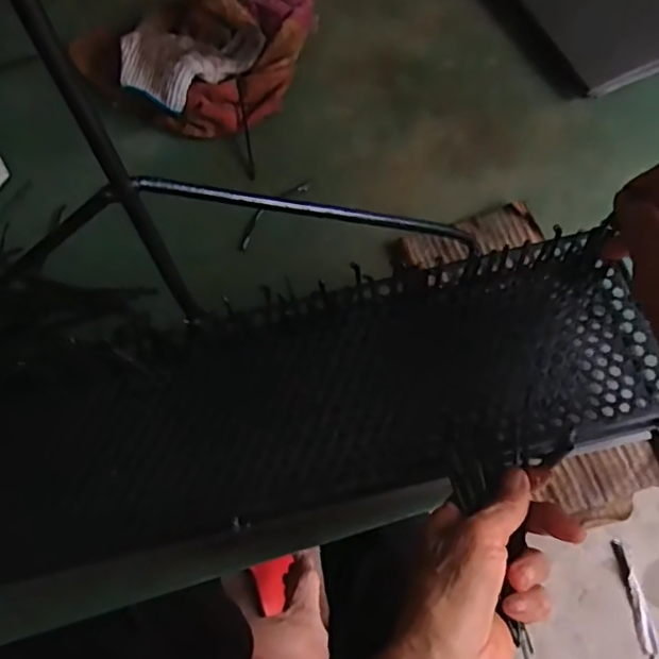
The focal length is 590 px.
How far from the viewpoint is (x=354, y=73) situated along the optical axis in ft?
1.999

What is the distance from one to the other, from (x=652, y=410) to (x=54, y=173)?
0.567m

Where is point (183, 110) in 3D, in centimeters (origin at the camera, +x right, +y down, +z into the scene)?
(-14.2, -21.3, 57.4)

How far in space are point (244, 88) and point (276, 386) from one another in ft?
1.084

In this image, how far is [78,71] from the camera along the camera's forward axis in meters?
0.603

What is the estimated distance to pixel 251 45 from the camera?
0.623 meters

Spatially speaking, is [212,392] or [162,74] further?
[162,74]

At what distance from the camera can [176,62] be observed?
556 millimetres

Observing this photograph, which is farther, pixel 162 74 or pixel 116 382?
pixel 162 74

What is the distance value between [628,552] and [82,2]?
1099 millimetres

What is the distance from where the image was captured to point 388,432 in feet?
1.256

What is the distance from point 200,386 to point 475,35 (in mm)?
469

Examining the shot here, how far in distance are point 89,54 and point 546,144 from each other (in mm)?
474

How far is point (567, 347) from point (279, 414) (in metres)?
0.203

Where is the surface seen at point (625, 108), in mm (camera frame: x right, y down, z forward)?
(293, -218, 585)

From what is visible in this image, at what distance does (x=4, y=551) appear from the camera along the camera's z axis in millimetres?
398

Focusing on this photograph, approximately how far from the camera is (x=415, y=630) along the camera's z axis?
0.264 m

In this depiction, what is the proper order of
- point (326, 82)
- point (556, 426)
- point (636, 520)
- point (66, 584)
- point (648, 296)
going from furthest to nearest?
point (636, 520), point (326, 82), point (66, 584), point (556, 426), point (648, 296)

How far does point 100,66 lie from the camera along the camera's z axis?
62.1cm

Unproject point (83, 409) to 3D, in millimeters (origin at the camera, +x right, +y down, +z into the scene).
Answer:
(-176, 57, 421)

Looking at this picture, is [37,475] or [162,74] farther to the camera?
[162,74]

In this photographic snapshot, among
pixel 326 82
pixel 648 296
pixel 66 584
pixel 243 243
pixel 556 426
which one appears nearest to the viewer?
pixel 648 296

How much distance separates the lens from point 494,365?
412mm
